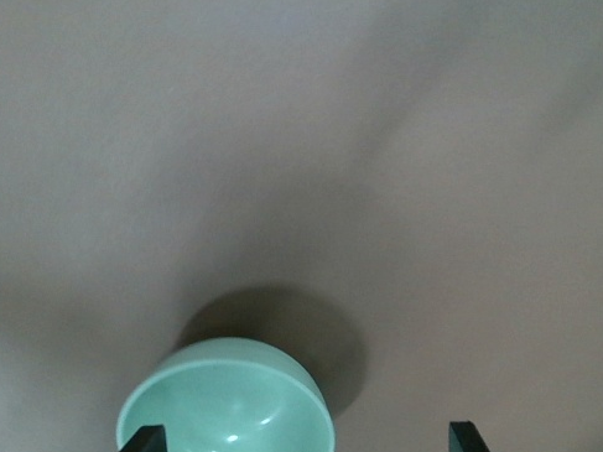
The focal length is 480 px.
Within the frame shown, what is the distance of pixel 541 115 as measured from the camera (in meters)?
0.271

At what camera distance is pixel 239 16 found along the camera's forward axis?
0.255 meters

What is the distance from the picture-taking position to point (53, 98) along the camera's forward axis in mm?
271

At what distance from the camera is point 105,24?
25.8 cm

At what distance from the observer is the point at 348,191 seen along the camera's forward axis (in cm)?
28.9

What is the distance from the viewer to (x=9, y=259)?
0.307 metres

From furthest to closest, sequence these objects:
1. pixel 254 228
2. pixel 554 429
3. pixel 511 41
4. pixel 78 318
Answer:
pixel 554 429 > pixel 78 318 > pixel 254 228 > pixel 511 41

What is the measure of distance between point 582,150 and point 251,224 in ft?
0.675

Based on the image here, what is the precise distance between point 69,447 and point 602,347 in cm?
40.3

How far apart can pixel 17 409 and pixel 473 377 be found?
1.078 ft

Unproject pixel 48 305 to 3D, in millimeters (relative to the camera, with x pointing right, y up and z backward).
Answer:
(-162, -51, -318)

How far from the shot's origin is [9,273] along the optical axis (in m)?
0.310

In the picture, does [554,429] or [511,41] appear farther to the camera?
[554,429]

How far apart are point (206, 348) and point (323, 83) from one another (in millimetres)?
166

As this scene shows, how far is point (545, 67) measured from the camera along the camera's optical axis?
261mm

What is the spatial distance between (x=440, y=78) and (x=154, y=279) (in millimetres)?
211

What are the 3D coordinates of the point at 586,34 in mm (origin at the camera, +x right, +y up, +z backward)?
(156, 105, -255)

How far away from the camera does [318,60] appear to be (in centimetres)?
26.2

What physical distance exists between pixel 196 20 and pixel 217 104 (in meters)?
0.042

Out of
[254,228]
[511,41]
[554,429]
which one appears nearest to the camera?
[511,41]

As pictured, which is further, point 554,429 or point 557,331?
point 554,429

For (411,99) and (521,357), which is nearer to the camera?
(411,99)

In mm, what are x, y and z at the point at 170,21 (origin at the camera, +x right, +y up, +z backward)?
(-66, 104, -257)
